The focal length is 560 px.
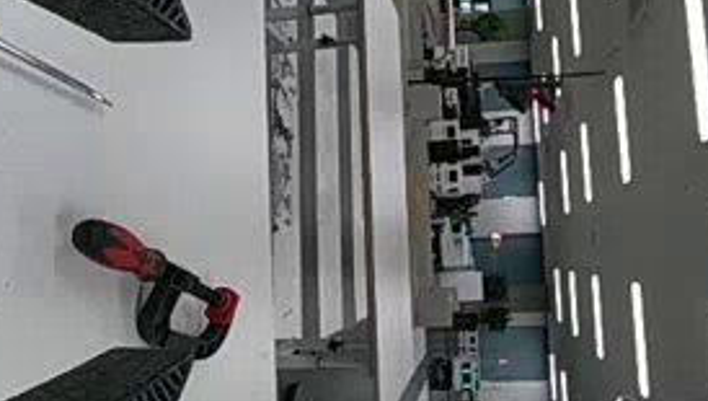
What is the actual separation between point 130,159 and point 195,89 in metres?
0.12

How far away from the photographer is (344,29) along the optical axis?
14.462ft

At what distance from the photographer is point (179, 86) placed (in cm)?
49.2

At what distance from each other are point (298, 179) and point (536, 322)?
33.603 ft

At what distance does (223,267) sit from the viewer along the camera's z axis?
0.55 metres

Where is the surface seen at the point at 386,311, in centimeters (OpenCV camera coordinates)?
(8.3, 27.6, 140.1)

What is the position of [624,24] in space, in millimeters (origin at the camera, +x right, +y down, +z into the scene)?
(3116, -2031, 6211)

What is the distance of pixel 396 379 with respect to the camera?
1.49 meters

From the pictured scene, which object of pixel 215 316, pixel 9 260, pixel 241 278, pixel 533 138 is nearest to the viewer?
pixel 9 260

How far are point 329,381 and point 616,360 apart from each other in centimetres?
552.5

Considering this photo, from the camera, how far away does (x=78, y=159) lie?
0.37 m

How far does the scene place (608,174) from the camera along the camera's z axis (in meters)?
7.32

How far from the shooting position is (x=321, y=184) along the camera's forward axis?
358.2 centimetres

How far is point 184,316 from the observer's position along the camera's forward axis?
0.48m

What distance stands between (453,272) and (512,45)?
15.615 ft

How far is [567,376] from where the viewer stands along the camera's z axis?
11.53 metres

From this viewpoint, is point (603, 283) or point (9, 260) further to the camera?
point (603, 283)

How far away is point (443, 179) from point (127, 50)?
9.24 metres

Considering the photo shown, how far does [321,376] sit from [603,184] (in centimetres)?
579.8

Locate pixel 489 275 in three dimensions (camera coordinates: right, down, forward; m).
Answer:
(3.041, 1.671, 12.378)

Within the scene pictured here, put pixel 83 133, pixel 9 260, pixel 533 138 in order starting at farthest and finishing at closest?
pixel 533 138 → pixel 83 133 → pixel 9 260

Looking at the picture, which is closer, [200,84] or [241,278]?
[200,84]
